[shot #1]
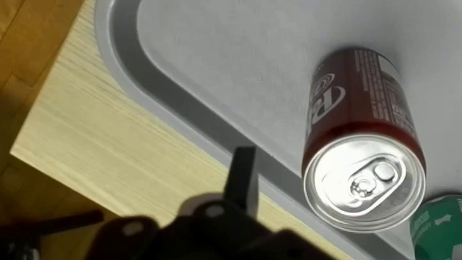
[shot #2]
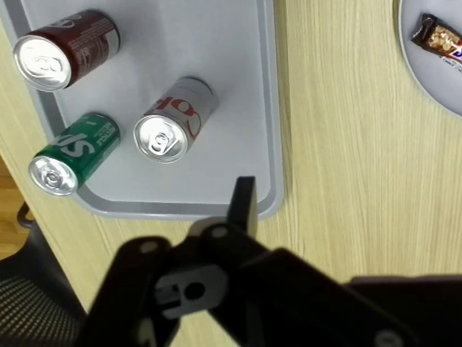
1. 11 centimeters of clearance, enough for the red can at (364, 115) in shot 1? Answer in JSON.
{"estimate": true}
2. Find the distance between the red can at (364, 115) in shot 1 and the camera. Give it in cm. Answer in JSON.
{"estimate_cm": 20.6}
